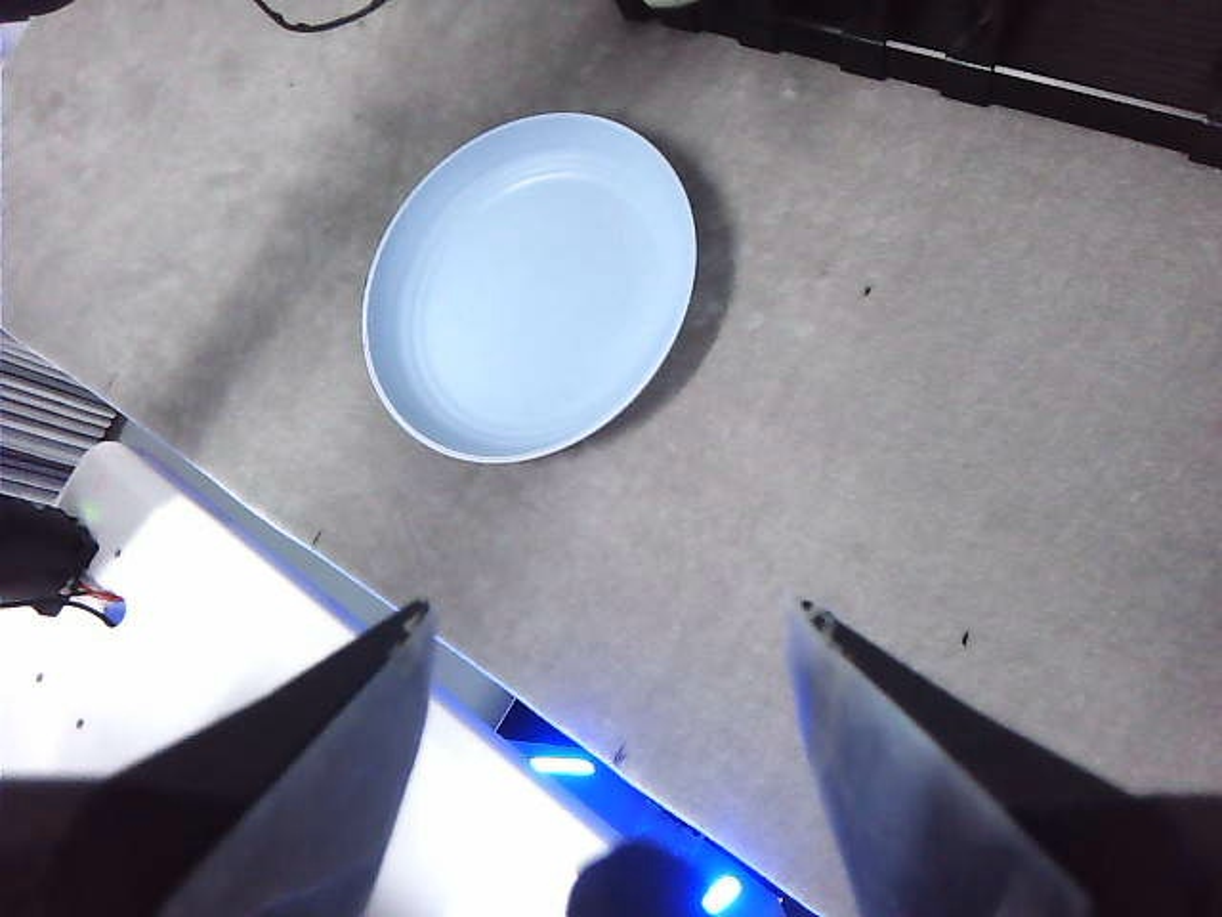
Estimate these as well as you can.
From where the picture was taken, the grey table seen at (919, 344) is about 39.8 cm away.
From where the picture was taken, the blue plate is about 48.4 cm away.
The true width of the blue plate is 19.8 cm.
